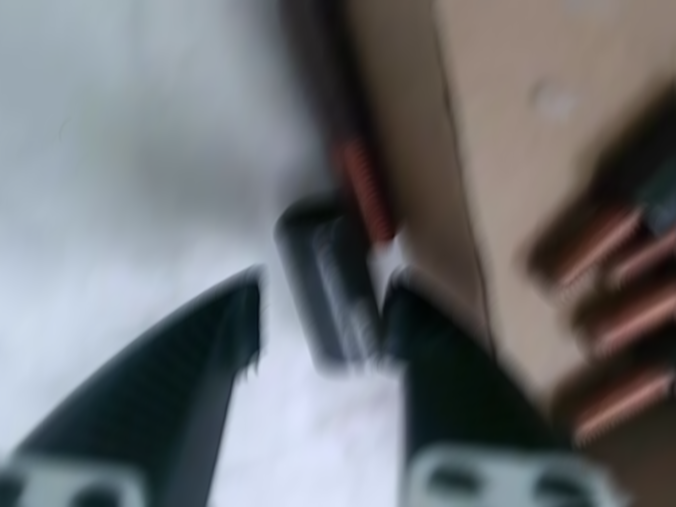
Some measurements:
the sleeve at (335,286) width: 0.017 m.
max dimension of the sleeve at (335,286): 0.038 m.
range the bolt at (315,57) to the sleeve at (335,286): 0.047 m.
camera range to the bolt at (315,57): 0.121 m.
